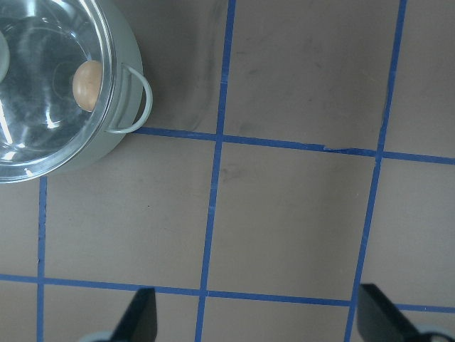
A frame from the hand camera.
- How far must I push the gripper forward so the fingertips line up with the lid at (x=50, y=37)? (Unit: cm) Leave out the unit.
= 27
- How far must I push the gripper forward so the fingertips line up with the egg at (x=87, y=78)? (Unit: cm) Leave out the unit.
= 24
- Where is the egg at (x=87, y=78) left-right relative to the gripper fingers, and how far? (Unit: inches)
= 7 to the left
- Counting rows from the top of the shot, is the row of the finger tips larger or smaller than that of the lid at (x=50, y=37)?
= larger
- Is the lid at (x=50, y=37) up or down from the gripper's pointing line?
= up
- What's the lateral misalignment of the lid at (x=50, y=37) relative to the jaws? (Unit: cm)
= 23 to the left
